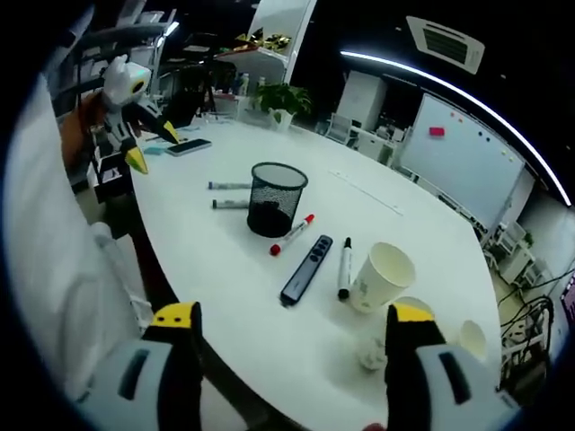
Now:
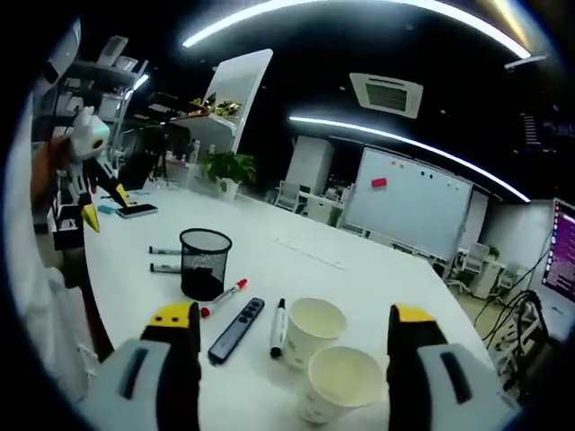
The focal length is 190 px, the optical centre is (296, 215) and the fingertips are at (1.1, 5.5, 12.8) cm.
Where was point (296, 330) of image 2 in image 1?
[372, 275]
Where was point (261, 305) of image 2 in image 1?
[330, 243]
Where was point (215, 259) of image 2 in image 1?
[289, 196]
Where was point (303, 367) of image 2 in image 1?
[369, 311]
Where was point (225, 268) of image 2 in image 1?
[297, 203]
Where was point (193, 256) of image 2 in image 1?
[268, 192]
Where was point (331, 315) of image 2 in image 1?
[404, 264]
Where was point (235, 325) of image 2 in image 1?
[307, 263]
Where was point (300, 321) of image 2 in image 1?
[378, 266]
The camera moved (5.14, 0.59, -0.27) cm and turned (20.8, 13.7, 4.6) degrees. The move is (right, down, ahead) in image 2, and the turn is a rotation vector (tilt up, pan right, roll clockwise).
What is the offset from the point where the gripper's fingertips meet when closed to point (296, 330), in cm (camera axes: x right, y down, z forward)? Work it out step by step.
Match in image 1: (372, 275)
Lens distortion: too large to triangulate
Depth by eye ≈ 17.4 cm
Right of the camera ≈ 0.0 cm
Down from the camera ≈ 12.2 cm
Offset = (right, down, depth) − fingertips = (0.0, 12.2, 17.4) − (1.1, 5.5, 12.8) = (-1.1, 6.7, 4.6) cm
If I closed now, would that point be between the fingertips? no
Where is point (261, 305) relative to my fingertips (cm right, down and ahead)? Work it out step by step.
Match in image 1: (330, 243)
Lens distortion: too large to triangulate
Depth by eye ≈ 29.0 cm
Right of the camera ≈ -5.7 cm
Down from the camera ≈ 15.1 cm
Offset = (right, down, depth) − fingertips = (-5.7, 15.1, 29.0) − (1.1, 5.5, 12.8) = (-6.8, 9.6, 16.2) cm
If I closed now, would that point be between the fingertips? no
